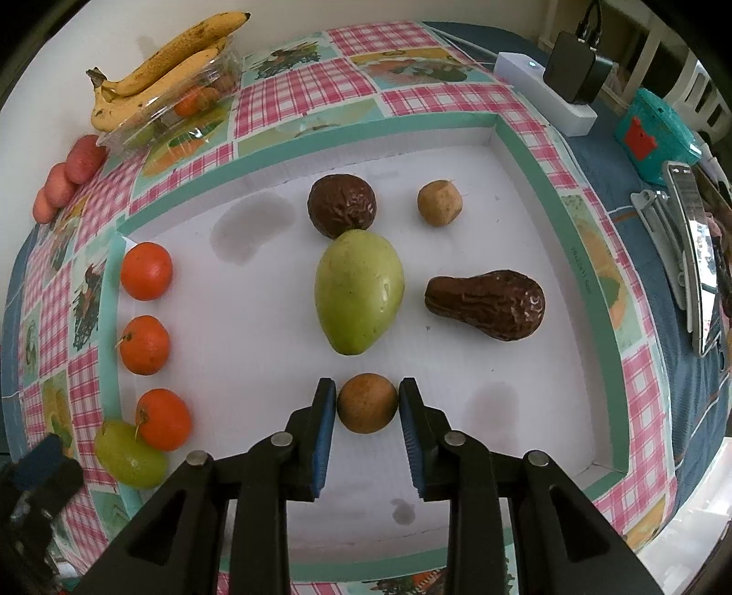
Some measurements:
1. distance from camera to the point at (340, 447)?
0.125 m
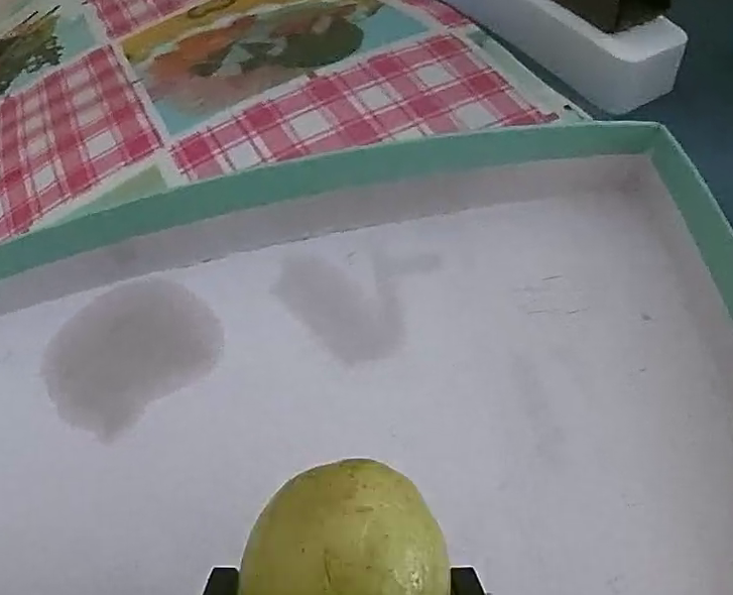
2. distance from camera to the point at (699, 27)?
0.265 m
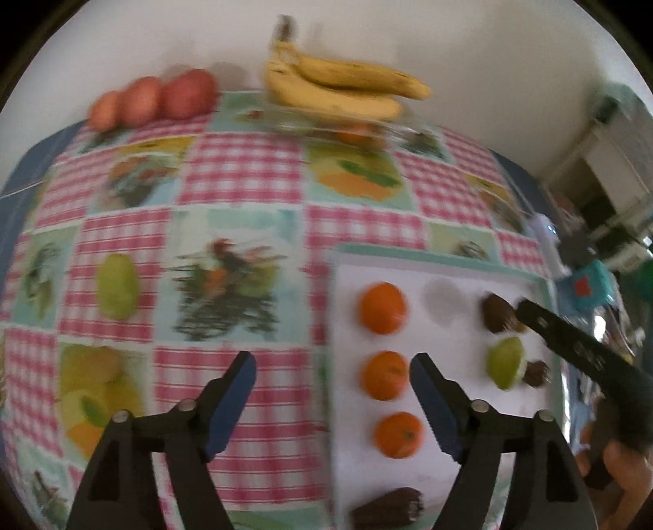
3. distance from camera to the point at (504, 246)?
0.269 m
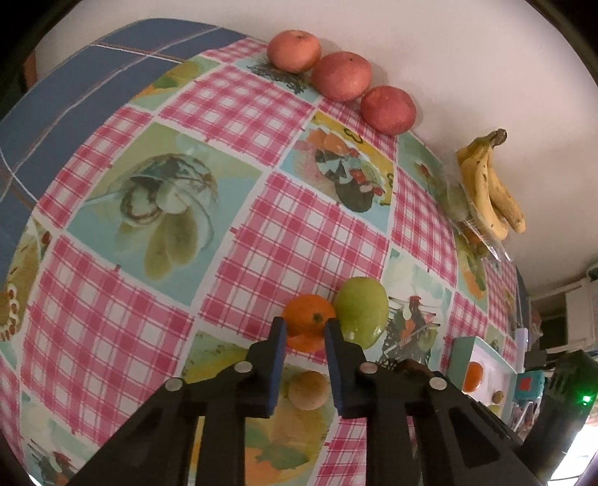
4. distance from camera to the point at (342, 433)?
0.141 m
